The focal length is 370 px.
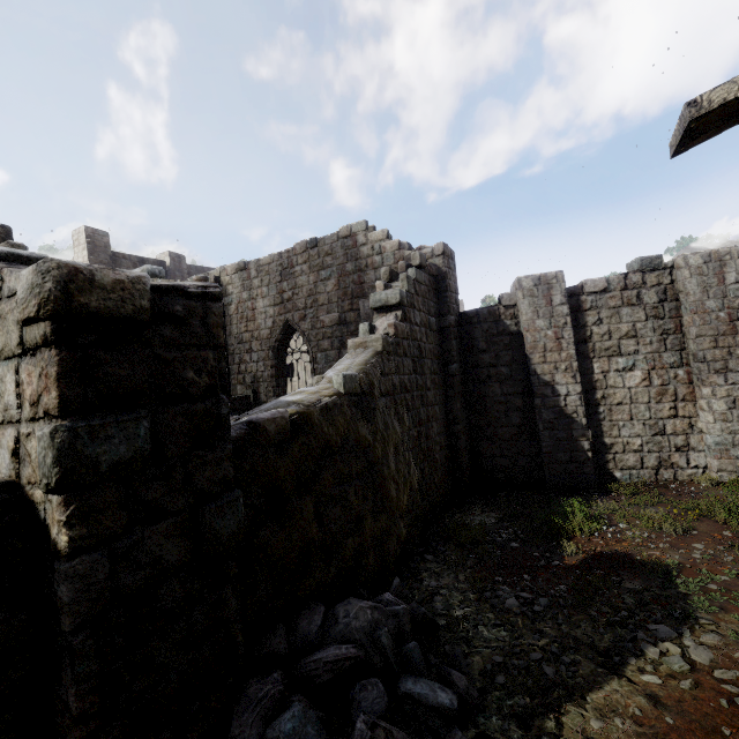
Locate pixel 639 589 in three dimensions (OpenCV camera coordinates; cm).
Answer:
(408, 333, 559)

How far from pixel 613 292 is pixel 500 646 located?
33.2 ft

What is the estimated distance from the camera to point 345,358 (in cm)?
719

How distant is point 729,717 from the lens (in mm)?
3449

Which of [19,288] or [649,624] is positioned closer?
[19,288]

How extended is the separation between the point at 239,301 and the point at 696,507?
15710 mm

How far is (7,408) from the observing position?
2557 mm

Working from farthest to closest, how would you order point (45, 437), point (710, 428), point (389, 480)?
1. point (710, 428)
2. point (389, 480)
3. point (45, 437)

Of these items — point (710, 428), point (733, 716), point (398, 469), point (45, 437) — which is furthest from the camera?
point (710, 428)

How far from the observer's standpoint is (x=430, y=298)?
34.3 feet

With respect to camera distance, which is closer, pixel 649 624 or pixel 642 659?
pixel 642 659

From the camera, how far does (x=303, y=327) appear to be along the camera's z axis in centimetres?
1370

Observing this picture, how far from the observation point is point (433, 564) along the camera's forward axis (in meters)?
6.96

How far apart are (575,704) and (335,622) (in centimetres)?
260

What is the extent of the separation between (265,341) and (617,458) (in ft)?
41.4

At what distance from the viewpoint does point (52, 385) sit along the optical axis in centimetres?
229

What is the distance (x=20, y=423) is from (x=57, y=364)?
574 mm

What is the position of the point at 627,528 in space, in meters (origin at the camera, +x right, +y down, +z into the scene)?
(5.41, 3.33, 7.74)

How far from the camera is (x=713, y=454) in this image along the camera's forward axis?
10039 millimetres

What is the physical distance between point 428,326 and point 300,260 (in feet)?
20.4

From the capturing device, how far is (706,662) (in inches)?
162

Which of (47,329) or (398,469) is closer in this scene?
(47,329)

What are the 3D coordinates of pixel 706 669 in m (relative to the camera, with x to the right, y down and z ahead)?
(3.67, 3.27, 4.03)
